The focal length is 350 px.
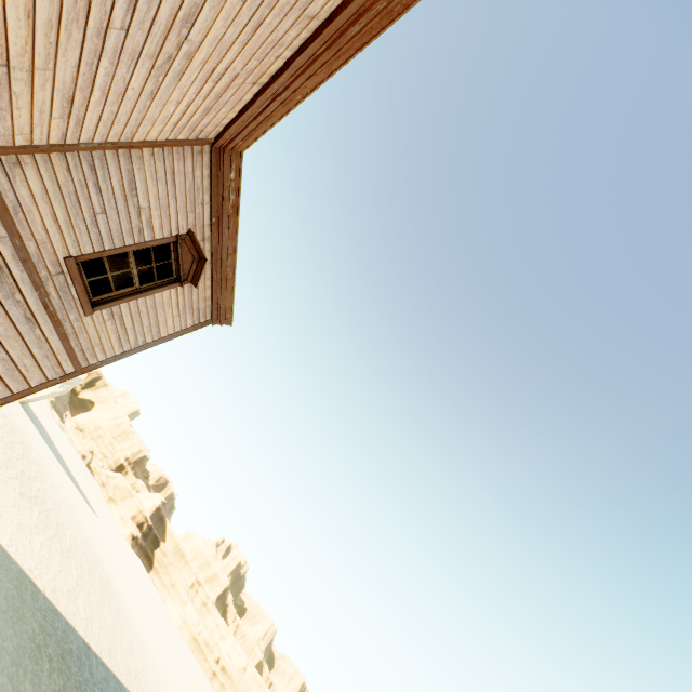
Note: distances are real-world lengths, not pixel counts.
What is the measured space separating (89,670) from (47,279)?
578 inches

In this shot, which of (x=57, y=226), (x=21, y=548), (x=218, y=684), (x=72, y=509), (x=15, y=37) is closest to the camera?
(x=15, y=37)

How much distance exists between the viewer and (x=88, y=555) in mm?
23641

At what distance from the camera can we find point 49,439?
40.4 m

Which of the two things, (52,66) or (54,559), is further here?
(54,559)

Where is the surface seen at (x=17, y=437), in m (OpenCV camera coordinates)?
(-22.07, 6.14, 23.27)

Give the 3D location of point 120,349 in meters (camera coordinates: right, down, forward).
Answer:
(-4.88, 0.08, 7.49)

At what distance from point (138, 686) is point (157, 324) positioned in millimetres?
20749

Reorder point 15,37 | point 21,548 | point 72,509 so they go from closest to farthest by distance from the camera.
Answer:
point 15,37 < point 21,548 < point 72,509

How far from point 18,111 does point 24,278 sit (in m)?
2.69

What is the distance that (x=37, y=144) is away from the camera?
4.21 m

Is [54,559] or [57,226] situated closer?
[57,226]

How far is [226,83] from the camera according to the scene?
13.6 feet

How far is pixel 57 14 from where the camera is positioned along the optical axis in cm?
255

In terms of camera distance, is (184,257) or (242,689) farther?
(242,689)

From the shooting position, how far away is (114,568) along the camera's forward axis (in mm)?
32062

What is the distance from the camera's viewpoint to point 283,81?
4.36 meters

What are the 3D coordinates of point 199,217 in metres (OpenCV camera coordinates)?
(-2.81, -2.45, 6.62)

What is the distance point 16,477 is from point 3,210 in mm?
19404

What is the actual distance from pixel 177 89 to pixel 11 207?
278 centimetres

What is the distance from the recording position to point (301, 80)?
434 cm

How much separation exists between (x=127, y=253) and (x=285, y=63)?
14.3 ft

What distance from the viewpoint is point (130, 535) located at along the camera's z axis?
69.4 meters
